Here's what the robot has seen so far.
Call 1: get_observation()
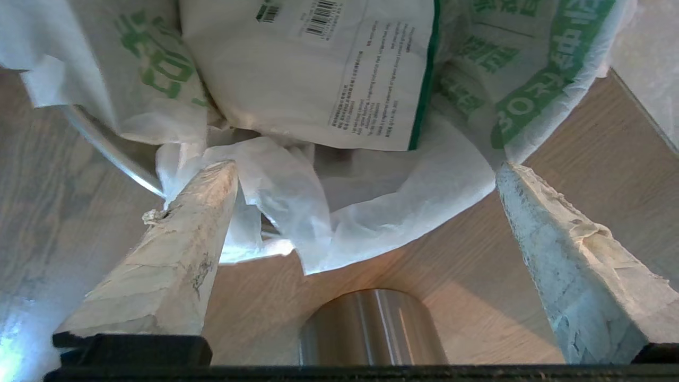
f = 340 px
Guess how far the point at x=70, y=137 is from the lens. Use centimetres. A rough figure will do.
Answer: Looks like 43 cm.
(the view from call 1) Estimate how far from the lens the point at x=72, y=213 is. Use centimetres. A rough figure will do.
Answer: It's 48 cm away.
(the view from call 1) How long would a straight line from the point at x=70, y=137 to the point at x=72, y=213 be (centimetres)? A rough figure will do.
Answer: Roughly 11 cm in a straight line.
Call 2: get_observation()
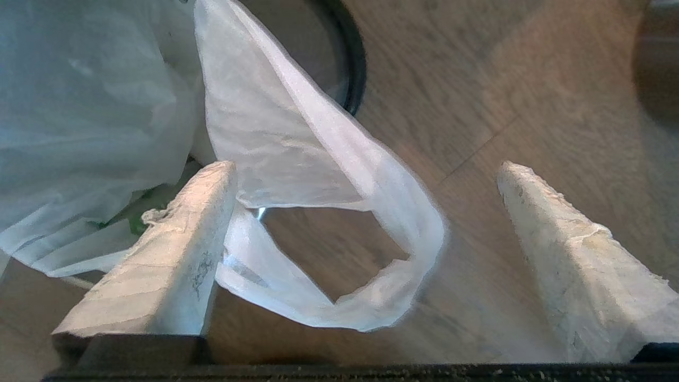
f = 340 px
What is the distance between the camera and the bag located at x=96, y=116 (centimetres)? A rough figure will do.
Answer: About 25 cm from the camera.
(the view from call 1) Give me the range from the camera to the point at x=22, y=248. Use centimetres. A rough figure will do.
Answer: Somewhere near 50 cm.
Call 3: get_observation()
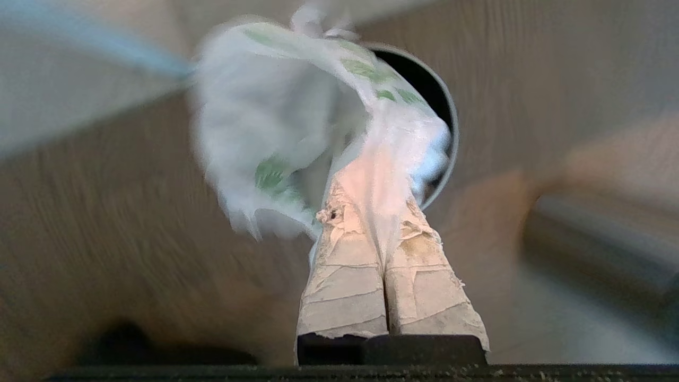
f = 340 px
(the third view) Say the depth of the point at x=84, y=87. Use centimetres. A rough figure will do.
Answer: Looks like 63 cm.
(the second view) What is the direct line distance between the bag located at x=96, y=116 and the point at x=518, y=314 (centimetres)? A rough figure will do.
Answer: I get 63 cm.
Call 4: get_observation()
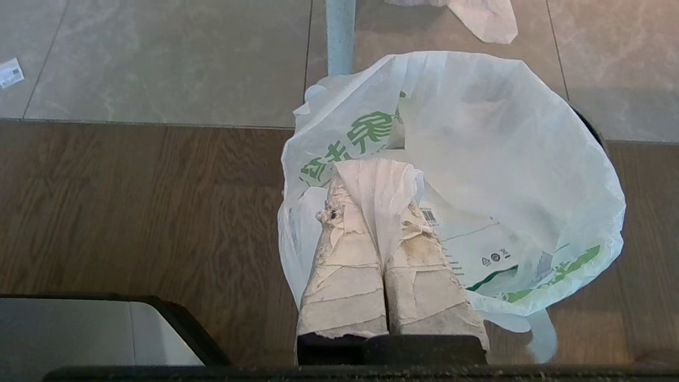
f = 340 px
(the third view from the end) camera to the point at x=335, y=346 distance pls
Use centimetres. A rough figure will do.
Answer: Somewhere near 65 cm.
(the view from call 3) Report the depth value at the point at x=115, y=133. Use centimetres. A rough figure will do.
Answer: It's about 65 cm away.
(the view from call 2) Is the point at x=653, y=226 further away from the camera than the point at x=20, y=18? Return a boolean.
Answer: true
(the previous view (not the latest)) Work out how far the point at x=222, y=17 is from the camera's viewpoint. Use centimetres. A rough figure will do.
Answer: It's roughly 64 cm from the lens.
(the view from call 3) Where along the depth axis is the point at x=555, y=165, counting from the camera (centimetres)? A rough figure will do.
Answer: That's 74 cm.
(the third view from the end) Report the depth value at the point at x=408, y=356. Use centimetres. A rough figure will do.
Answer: Close to 64 cm.
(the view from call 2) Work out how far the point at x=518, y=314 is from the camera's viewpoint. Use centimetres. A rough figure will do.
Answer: Its depth is about 57 cm.
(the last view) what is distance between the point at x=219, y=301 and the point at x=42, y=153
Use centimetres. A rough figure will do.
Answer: approx 52 cm
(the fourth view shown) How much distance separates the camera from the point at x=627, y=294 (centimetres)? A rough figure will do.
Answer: 68 cm, roughly.
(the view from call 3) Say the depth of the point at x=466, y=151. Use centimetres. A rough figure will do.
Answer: That's 72 cm.
